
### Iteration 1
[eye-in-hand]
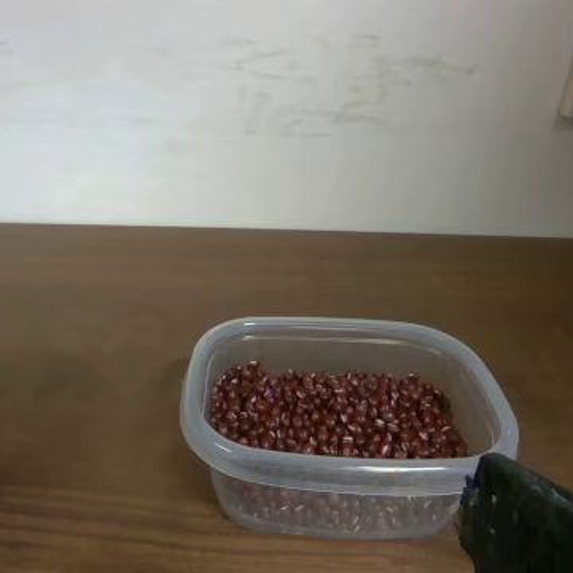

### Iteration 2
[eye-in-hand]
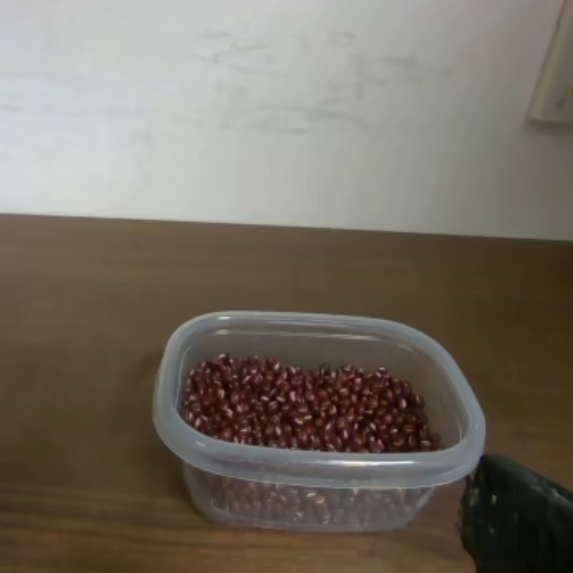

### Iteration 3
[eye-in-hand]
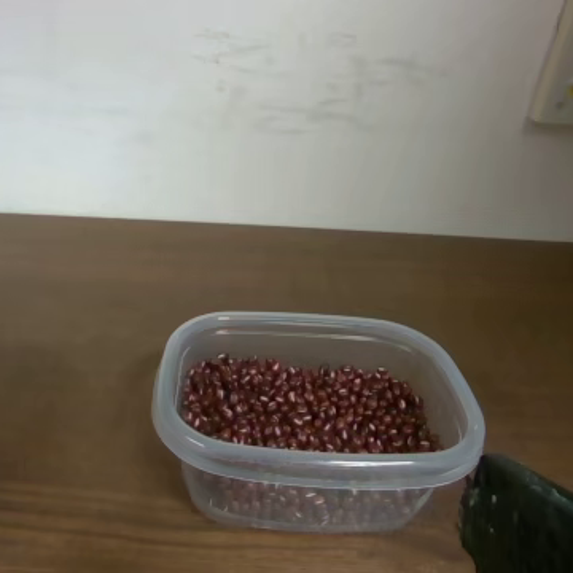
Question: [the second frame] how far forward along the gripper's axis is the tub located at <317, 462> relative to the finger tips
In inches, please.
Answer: 3.8

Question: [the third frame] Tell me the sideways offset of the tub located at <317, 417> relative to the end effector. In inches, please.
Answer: 2.0 right

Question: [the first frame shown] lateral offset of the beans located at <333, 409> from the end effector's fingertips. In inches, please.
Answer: 2.3 right

